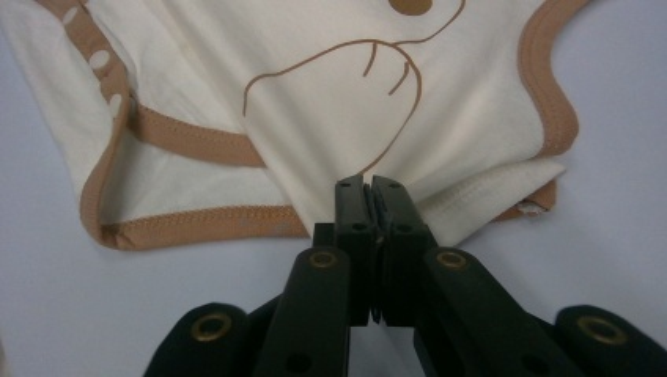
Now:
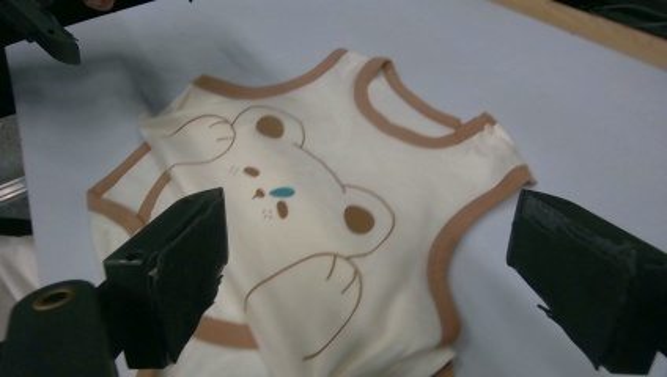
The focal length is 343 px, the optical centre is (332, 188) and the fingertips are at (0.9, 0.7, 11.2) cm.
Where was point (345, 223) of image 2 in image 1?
[389, 2]
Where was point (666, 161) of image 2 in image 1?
out of view
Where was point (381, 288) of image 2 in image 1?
[449, 82]
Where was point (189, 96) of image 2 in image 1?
out of view
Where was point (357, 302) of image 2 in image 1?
[415, 103]
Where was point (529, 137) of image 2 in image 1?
out of view
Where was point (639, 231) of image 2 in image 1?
out of view
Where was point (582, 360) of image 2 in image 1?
out of view
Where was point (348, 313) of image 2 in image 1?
[401, 120]
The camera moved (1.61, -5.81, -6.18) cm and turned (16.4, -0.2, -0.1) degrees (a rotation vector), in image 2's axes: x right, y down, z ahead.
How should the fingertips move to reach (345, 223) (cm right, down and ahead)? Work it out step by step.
In image 1: (389, 2)
Lens distortion: small
Without the rotation = (389, 2) rotated by (-16.4, 0.2, 0.1) degrees = (385, 115)
Shift in y = 115 − 223 = -108 px
Pixels from centre = 115 − 188 = -73 px
Depth = (focal length × move down − pixels from centre × move ahead) ÷ shift = (343 × (-5.81) − (-73) × (-6.18)) ÷ (-108) = (-1992.83 − 451.14) ÷ (-108) = -2443.97 ÷ (-108) = 22.6 cm
Right of the camera = (x − centre x) × depth ÷ focal length = (345 − 332) × 22.6 ÷ 343 = 0.9 cm
Down from the camera = (y − centre y) × depth ÷ focal length = (223 − 188) × 22.6 ÷ 343 = 2.3 cm
Offset = (right, down, depth) − fingertips = (0.9, 2.3, 22.6) − (0.9, 0.7, 11.2) = (0.0, 1.6, 11.4) cm
Between the fingers? no
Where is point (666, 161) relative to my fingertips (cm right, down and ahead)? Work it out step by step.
In image 1: out of view, so can't triangulate
Depth by eye ≈ 23.7 cm
Right of the camera = (x − centre x) × depth ÷ focal length = (666 − 332) × 23.7 ÷ 343 = 23.1 cm
Down from the camera = (y − centre y) × depth ÷ focal length = (161 − 188) × 23.7 ÷ 343 = -1.9 cm
Offset = (right, down, depth) − fingertips = (23.1, -1.9, 23.7) − (0.9, 0.7, 11.2) = (22.2, -2.6, 12.5) cm
Between the fingers? no
